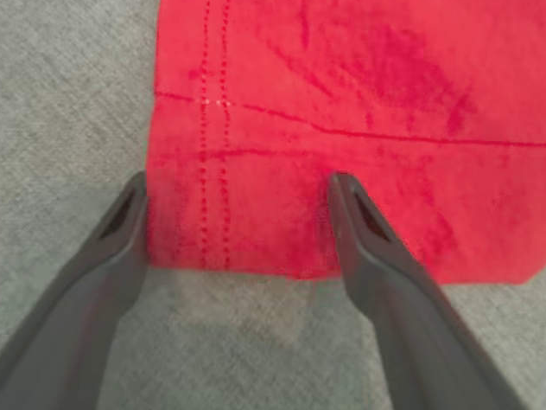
the point at column 86, row 403 vs the garment @ column 393, row 64 closest: the point at column 86, row 403
the point at column 162, row 241 observed depth: 0.093 meters
the point at column 276, row 214 camera range: 0.100 meters
depth reading for the point at column 85, row 77: 0.095 meters
